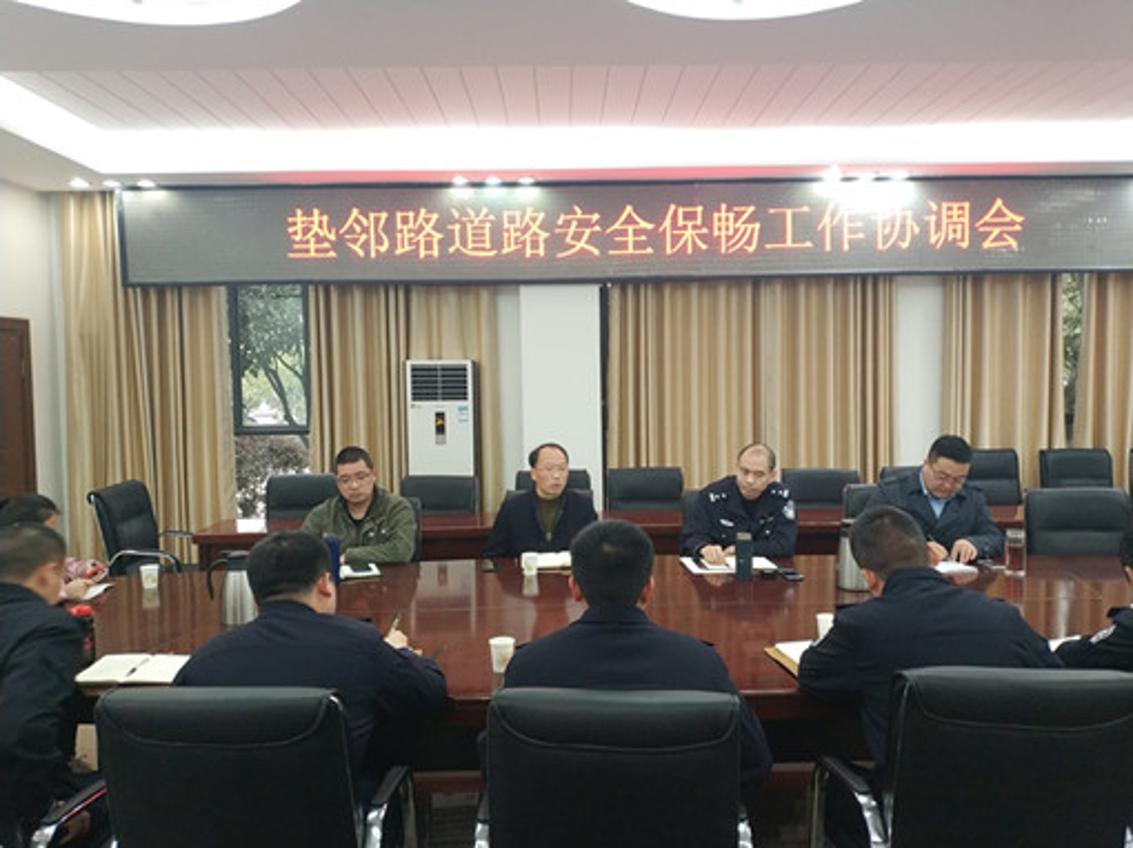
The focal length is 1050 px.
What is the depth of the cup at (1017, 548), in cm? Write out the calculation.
Edges: (1017, 529), (1015, 576)
Real span ~ 18.3 cm
Span in the image = sqrt((1017 - 1015)**2 + (576 - 529)**2) = 47 px
Distance = focal length * real span / span in the image = 1050 * 18.3 / 47 = 408.8 cm
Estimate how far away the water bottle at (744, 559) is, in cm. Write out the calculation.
Edges: (744, 532), (744, 580)
Real span ~ 18.6 cm
Span in the image = 580 - 532 = 48 px
Distance = focal length * real span / span in the image = 1050 * 18.6 / 48 = 406.9 cm
